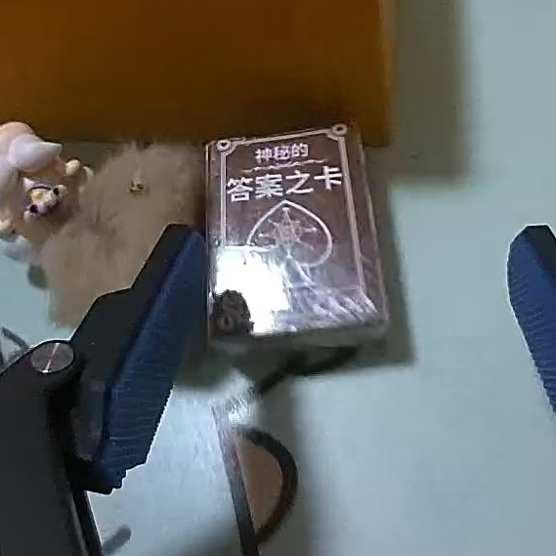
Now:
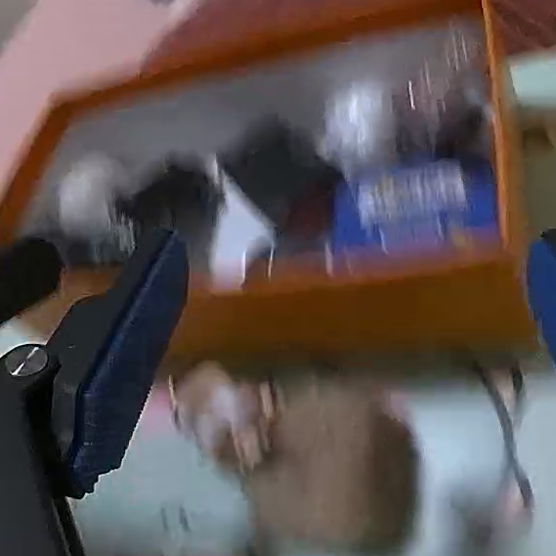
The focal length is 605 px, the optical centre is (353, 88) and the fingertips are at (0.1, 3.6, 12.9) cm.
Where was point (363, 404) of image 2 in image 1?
[183, 159]
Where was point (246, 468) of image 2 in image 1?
[35, 212]
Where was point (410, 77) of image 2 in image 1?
out of view
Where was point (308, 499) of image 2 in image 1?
[109, 263]
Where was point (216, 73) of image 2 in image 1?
out of view
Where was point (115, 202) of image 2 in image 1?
out of view
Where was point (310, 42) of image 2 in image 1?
out of view
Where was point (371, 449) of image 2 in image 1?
[189, 211]
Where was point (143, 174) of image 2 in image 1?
out of view
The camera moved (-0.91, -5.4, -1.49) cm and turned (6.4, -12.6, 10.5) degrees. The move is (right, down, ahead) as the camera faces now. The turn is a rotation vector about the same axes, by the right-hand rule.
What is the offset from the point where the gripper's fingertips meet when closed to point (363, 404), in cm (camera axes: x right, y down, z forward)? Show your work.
In image 1: (183, 159)
Lens distortion: too large to triangulate
Estimated depth: about 16.0 cm
Right of the camera: about 0.3 cm
Down from the camera: about 9.3 cm
From the fingertips = (right, down, depth) - fingertips = (0.3, 9.3, 16.0) - (0.1, 3.6, 12.9) = (0.2, 5.7, 3.1) cm
Would closing now pinch that exact spot? no
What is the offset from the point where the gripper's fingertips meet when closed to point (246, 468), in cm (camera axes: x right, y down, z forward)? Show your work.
In image 1: (35, 212)
Lens distortion: too large to triangulate
Estimated depth: about 15.5 cm
Right of the camera: about -3.2 cm
Down from the camera: about 11.5 cm
From the fingertips = (right, down, depth) - fingertips = (-3.2, 11.5, 15.5) - (0.1, 3.6, 12.9) = (-3.3, 7.9, 2.6) cm
Would closing now pinch that exact spot? no
